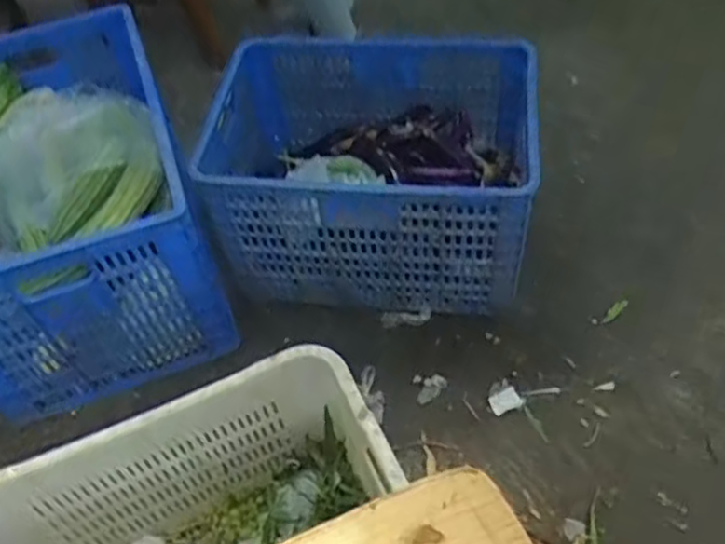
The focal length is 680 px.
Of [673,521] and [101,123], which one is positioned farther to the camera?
[101,123]

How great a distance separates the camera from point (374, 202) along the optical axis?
1.18 meters

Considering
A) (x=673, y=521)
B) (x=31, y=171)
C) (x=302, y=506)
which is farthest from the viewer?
(x=31, y=171)

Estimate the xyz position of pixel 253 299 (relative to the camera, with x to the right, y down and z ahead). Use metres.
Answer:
(-0.228, 0.058, 1.426)

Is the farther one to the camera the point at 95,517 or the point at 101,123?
the point at 101,123

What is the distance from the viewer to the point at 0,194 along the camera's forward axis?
52.29 inches

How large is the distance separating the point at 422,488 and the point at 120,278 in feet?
2.81

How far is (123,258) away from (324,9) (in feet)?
3.69

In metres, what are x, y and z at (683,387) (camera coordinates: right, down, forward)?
(0.592, 0.212, 1.255)

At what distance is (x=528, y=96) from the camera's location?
1334 mm

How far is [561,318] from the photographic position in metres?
1.42

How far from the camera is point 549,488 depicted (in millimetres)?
1145

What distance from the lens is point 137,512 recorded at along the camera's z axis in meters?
1.10

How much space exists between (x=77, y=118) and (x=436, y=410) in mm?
890

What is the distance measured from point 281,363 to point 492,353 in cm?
53.8

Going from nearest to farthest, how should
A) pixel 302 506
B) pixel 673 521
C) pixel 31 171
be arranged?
pixel 302 506
pixel 673 521
pixel 31 171

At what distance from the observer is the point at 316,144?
1.63 metres

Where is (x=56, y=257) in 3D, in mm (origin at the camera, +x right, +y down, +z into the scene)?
(-479, -23, 1066)

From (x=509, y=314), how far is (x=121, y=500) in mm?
786

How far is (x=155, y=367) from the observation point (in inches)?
52.90

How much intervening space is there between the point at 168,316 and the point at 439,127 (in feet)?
2.43

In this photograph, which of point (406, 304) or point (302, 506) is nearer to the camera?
point (302, 506)

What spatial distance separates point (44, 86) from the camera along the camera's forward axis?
144.9cm
